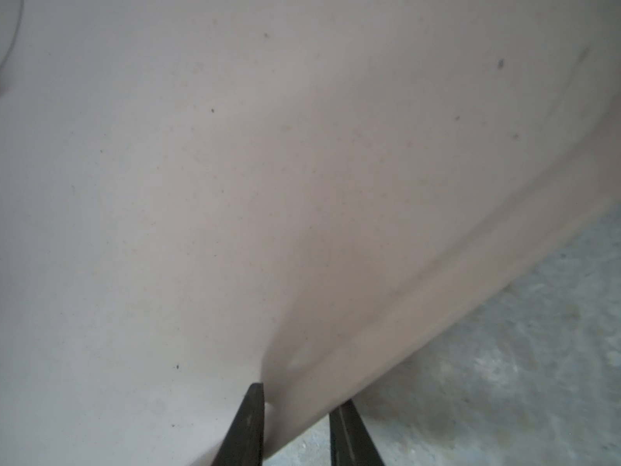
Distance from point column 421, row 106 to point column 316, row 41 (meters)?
0.036 meters
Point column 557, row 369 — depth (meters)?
0.079 meters
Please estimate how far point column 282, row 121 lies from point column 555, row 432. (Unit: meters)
0.125 meters
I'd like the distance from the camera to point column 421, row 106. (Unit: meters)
0.080 meters
